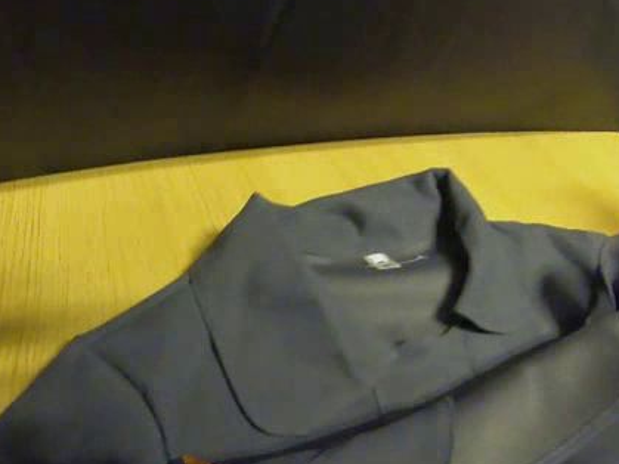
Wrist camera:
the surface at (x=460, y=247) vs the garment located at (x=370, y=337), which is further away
The surface at (x=460, y=247).
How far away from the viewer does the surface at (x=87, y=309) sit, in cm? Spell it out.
Twenty-three centimetres.
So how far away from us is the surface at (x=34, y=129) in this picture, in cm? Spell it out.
Twenty-five centimetres.
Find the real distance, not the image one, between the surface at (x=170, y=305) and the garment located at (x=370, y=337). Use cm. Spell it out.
Eleven centimetres.
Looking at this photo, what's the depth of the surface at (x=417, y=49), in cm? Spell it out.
Thirty-one centimetres.
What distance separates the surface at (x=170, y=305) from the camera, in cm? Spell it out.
Twenty-four centimetres.
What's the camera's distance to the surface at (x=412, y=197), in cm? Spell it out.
Thirty-five centimetres.
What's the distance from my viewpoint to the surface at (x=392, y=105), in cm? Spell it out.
Thirty-six centimetres.
